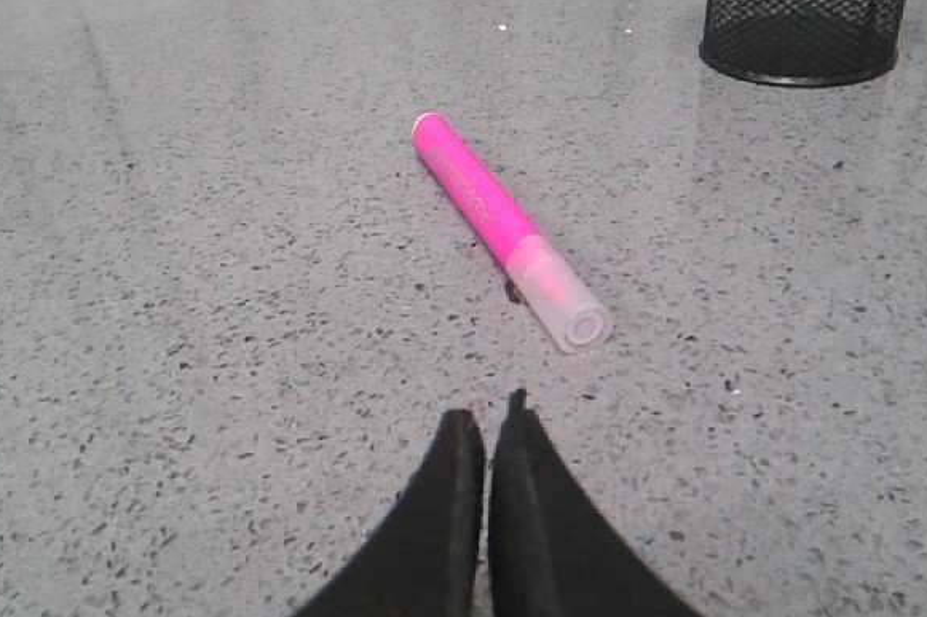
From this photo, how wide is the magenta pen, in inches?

0.6

